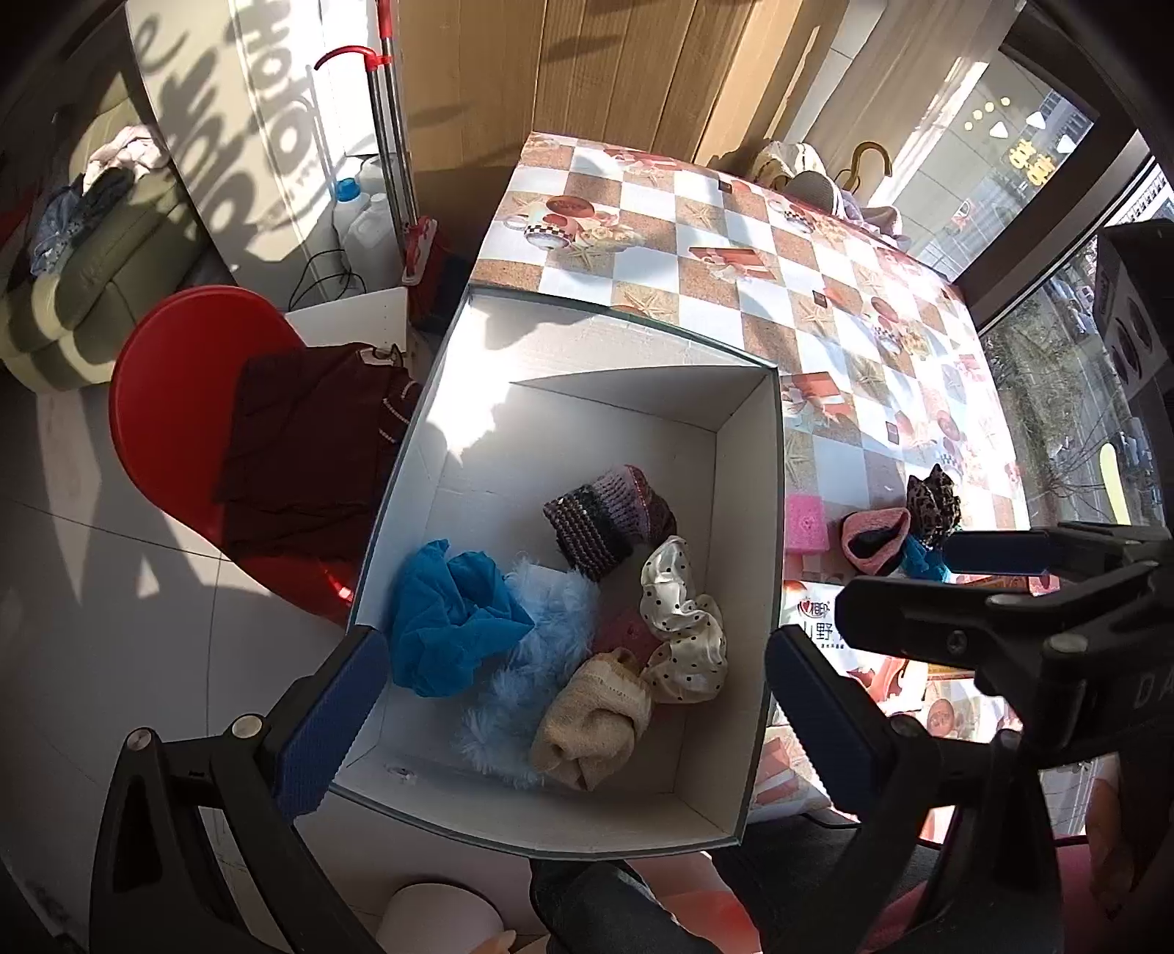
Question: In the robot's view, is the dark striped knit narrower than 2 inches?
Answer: no

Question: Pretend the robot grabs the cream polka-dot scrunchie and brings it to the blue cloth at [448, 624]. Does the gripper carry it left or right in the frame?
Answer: left

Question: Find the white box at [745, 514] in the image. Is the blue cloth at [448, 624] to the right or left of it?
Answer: left

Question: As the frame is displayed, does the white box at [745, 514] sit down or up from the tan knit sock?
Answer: up

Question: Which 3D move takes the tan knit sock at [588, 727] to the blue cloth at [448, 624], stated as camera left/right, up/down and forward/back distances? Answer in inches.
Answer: 2.7 left, 2.2 up and 0.0 forward

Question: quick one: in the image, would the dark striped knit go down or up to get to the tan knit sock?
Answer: down

